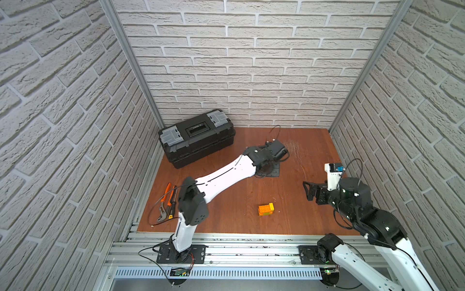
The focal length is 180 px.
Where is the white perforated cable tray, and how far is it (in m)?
(300, 272), 0.721 m
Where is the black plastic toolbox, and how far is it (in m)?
(211, 133), 0.980 m
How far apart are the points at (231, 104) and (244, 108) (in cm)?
9.1
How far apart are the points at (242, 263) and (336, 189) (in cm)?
49.7
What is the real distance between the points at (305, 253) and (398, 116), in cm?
70.2
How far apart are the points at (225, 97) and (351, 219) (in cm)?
87.1
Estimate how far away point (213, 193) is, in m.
0.48
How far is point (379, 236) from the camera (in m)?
0.42
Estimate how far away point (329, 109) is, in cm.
113.5
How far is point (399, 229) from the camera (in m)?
0.43
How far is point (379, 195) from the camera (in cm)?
84.2
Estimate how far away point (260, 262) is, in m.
0.75
